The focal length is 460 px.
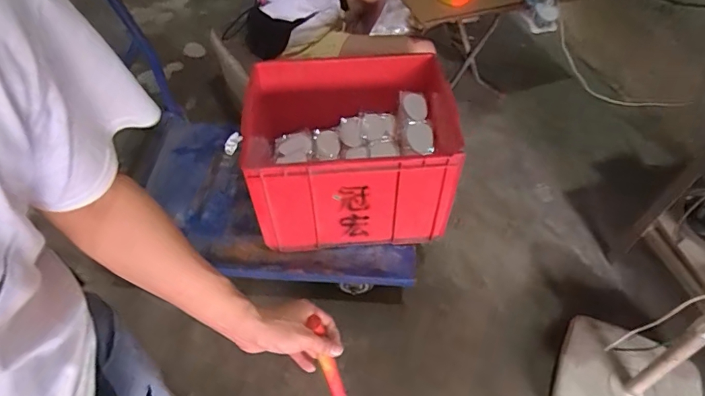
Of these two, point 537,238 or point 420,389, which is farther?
point 537,238

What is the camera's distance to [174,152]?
156.6 cm

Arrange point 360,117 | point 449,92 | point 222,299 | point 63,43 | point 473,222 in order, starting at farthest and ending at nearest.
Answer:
point 473,222, point 360,117, point 449,92, point 222,299, point 63,43

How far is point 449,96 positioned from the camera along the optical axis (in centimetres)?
127.9

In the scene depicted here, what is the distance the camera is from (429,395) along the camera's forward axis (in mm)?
1344

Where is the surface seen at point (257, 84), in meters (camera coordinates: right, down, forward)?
(-0.281, -0.336, 1.370)

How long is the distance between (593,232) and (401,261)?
2.447 ft

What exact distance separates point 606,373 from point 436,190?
693 millimetres

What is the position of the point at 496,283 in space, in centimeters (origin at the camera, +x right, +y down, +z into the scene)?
(46.2, 27.4, 148.9)

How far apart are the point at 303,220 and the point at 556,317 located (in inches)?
32.81

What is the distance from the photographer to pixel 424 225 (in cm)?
131.1

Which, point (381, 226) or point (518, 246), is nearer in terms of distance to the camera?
point (381, 226)

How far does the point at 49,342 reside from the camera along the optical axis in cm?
39.4

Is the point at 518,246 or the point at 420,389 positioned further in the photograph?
the point at 518,246

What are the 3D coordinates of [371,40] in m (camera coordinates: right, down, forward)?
(0.062, -0.517, 1.524)

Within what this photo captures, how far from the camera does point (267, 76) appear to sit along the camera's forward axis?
1.367 m

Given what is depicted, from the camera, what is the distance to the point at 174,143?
162.4cm

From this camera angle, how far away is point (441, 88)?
4.207ft

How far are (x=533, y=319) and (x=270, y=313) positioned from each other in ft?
3.597

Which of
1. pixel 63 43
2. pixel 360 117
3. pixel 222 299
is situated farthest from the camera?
pixel 360 117

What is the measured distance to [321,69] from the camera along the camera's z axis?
4.355 feet

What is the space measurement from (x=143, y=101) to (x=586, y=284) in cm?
145.4

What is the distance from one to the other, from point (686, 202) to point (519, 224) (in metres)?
0.478
